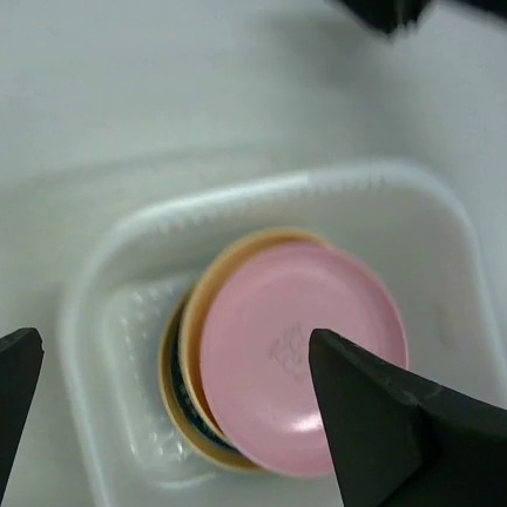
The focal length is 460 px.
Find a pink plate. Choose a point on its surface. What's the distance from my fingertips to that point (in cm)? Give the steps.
Where the fingertips would meet: at (180, 338), depth ≈ 14.9 cm
Pink plate: at (296, 288), depth ≈ 43.3 cm
Forward = object depth - fingertip depth = 43.3 - 14.9 = 28.4 cm
Right of the fingertips ≈ 9.8 cm
Down from the fingertips ≈ -1.6 cm
Total distance = sqrt(forward^2 + right^2 + down^2) = sqrt(28.4^2 + 9.8^2 + (-1.6)^2) = 30.1 cm
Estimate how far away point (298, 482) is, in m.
0.471
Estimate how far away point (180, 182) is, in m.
0.464
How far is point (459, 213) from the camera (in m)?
0.377
